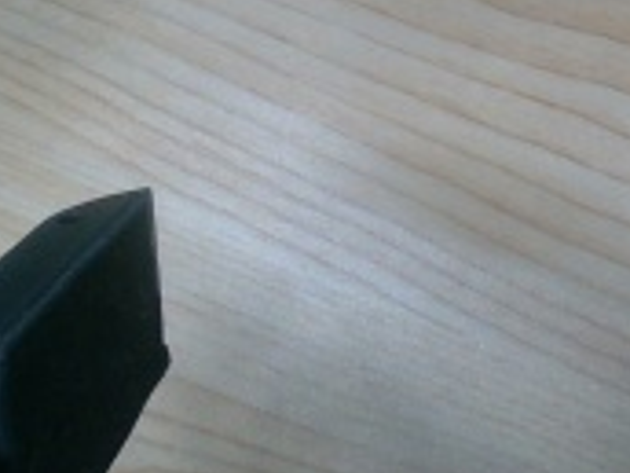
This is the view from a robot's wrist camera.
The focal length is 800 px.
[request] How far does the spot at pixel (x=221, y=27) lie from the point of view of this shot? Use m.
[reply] 0.169 metres
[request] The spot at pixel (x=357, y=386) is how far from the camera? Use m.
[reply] 0.121 metres
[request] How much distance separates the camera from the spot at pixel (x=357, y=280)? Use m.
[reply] 0.130 metres
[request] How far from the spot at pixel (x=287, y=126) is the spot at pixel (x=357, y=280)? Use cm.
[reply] 3.6 centimetres
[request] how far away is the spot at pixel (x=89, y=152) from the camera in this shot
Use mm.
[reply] 156 millimetres
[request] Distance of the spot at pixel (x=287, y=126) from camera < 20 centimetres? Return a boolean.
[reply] true
